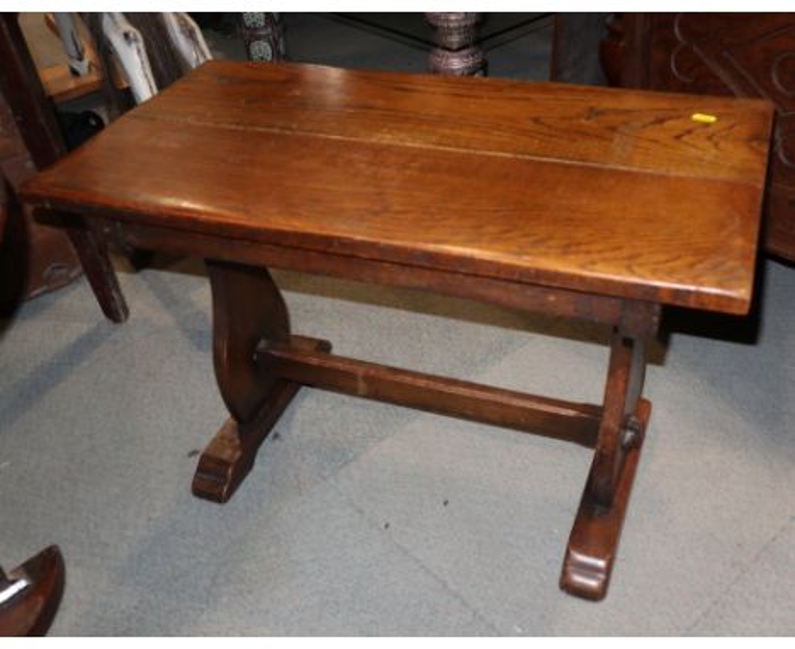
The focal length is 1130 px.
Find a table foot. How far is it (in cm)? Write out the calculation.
Position in the image: (600, 527)
Opposite edges: (576, 595), (648, 401)
Span in pixels = √((648 − 576)² + (595 − 401)²) = 207 px
Physical span ≈ 26.8 cm
Distance from the camera = focal length × physical span ÷ span in pixels = 1130 × 26.8 ÷ 207 = 146.3 cm
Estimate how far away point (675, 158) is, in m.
1.28
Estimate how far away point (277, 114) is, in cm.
144.4
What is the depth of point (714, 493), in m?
1.57
